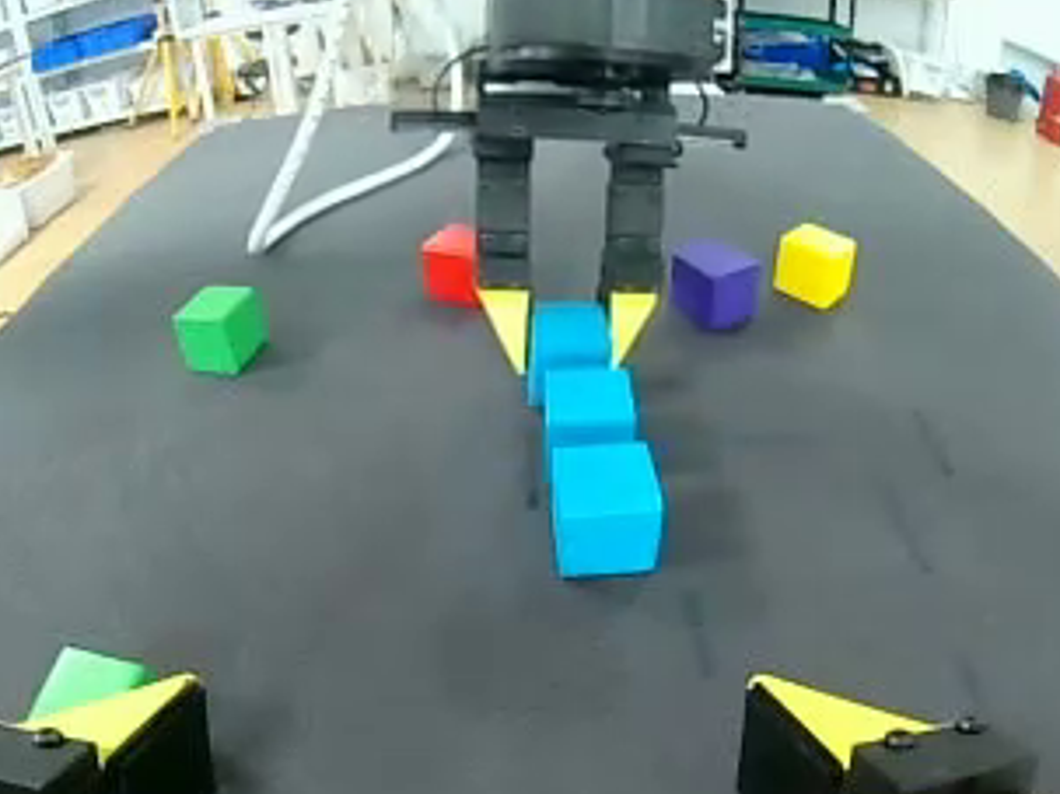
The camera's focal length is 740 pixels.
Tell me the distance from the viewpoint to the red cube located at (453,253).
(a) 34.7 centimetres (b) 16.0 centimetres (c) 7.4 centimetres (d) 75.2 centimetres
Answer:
a
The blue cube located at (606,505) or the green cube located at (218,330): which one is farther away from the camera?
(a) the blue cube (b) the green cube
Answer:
b
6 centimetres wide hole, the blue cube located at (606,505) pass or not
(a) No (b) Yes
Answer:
b
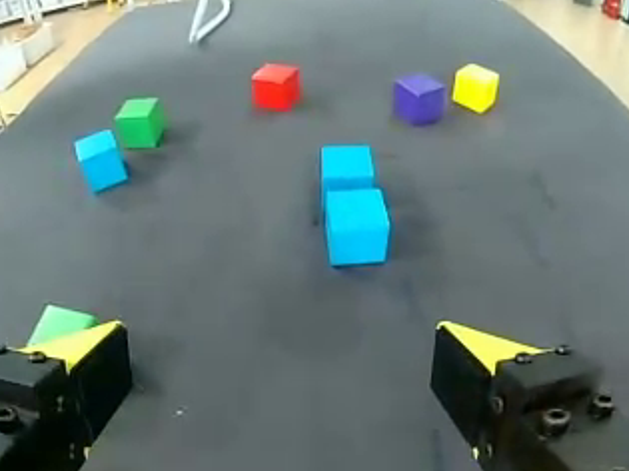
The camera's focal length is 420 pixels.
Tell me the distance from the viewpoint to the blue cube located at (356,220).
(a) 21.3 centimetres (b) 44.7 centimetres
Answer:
a
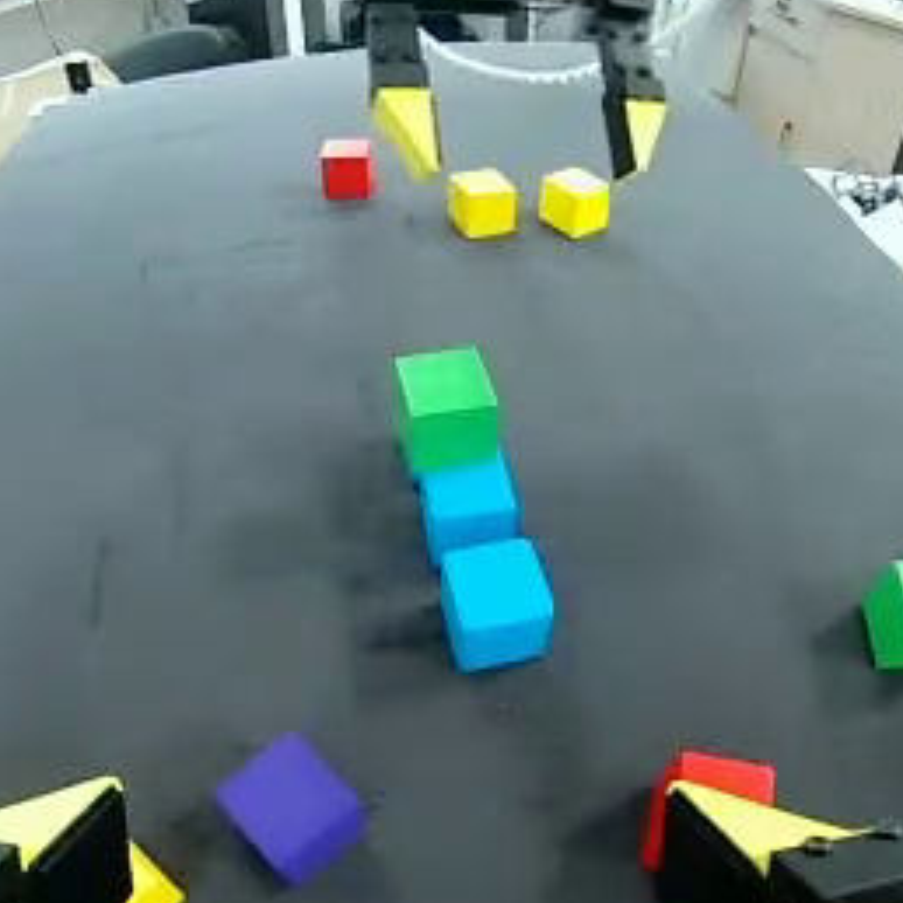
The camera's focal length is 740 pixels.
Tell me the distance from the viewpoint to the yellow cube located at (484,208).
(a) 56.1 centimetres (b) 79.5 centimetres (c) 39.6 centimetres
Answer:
c
